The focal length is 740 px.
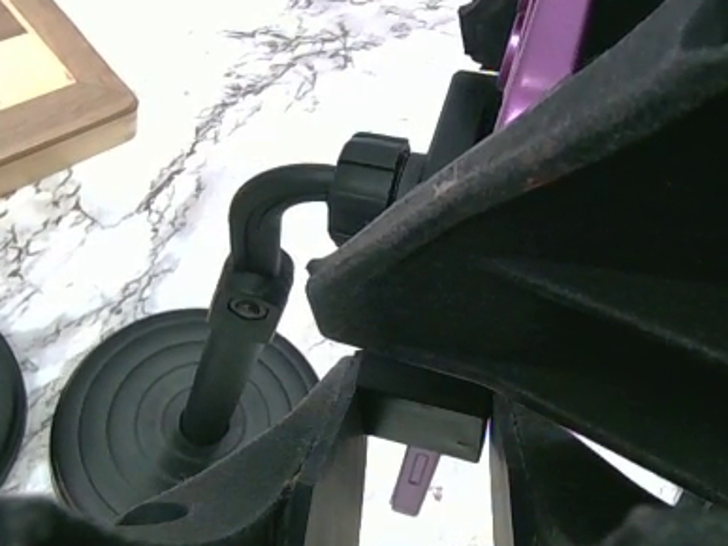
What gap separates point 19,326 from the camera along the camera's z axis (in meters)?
0.327

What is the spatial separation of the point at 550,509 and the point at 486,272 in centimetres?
2.9

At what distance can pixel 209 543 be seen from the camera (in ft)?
0.207

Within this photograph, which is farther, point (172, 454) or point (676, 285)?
point (172, 454)

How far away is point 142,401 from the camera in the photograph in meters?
0.313

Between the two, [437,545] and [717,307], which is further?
[437,545]

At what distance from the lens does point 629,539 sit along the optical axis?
1.44 inches

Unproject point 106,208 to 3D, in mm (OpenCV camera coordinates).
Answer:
(-119, -30, 362)

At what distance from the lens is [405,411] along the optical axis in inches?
4.98

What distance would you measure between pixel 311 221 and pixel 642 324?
12.59 inches

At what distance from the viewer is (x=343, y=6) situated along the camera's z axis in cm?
47.1

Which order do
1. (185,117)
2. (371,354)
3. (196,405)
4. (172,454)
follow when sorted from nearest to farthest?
(371,354), (196,405), (172,454), (185,117)

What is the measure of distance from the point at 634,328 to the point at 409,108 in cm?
38.3

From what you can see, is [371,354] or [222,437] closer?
[371,354]

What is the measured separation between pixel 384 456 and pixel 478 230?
0.899 ft

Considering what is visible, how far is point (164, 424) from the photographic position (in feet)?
1.019

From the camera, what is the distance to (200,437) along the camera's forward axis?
0.992 feet

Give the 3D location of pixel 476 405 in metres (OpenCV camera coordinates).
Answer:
(0.019, 0.022, 0.123)

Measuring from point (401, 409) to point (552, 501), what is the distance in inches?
2.05

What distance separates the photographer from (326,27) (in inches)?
18.05

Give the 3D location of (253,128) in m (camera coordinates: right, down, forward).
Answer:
(-0.058, -0.077, 0.408)

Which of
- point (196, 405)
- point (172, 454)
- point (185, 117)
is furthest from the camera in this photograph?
point (185, 117)
